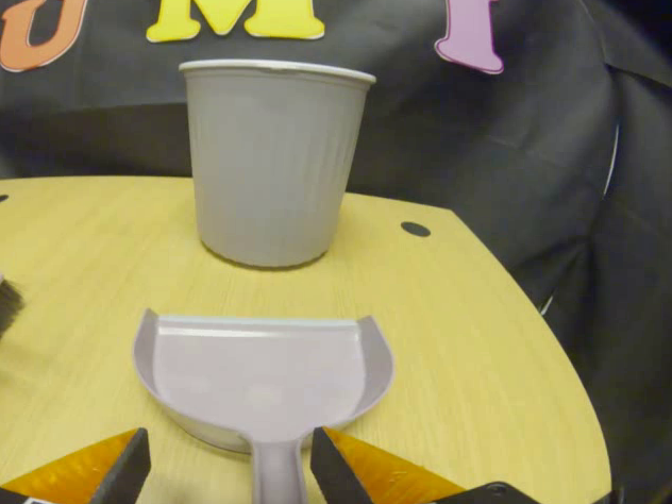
Prompt: How far is point 16,423 to point 503,208 (cm)?
Response: Going straight from point 16,423 to point 503,208 covers 92.4 centimeters.

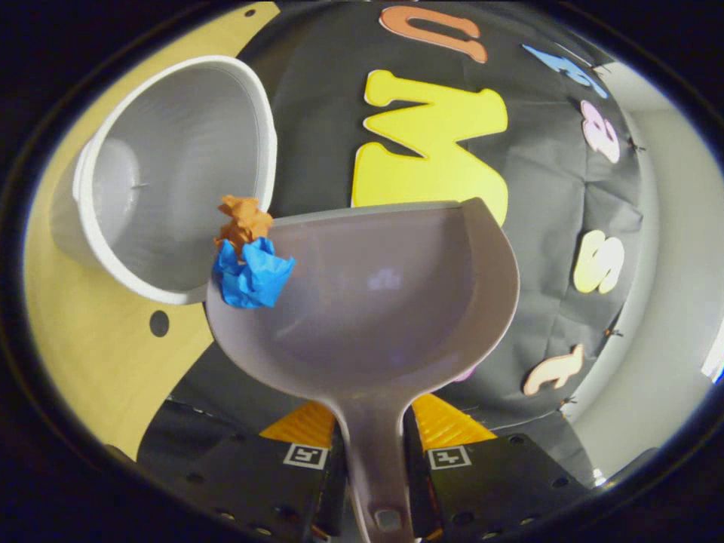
Prompt: How far is point 369,139 to point 355,465 (cm)?
Response: Going straight from point 369,139 to point 355,465 covers 45.9 centimeters.

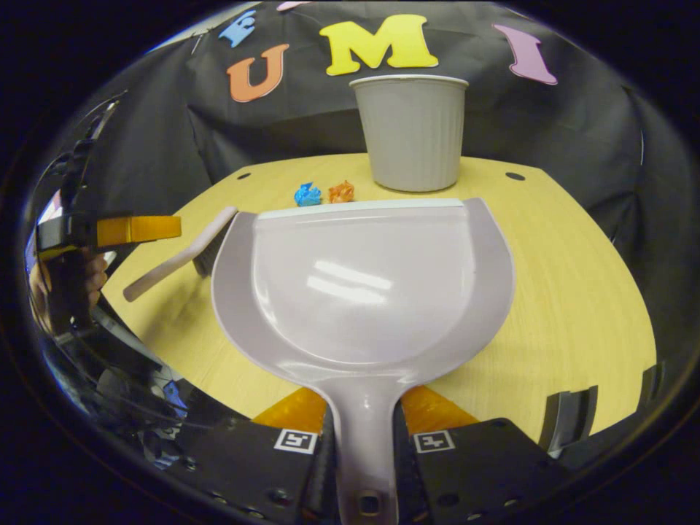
Prompt: How far is point 275,380 to point 211,306 (cm)?
Response: Going straight from point 275,380 to point 211,306 covers 16.0 centimeters.

